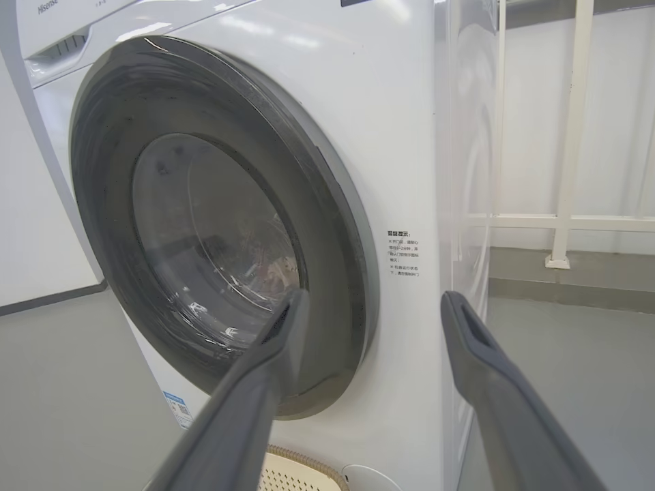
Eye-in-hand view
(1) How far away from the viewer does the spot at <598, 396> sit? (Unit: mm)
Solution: around 635 millimeters
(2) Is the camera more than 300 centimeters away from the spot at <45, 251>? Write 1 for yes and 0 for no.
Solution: 0
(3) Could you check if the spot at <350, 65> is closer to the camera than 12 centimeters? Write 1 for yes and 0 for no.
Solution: 0
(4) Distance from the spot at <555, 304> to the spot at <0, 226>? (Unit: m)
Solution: around 2.104 meters
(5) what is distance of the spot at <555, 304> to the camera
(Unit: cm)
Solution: around 95.1 centimeters
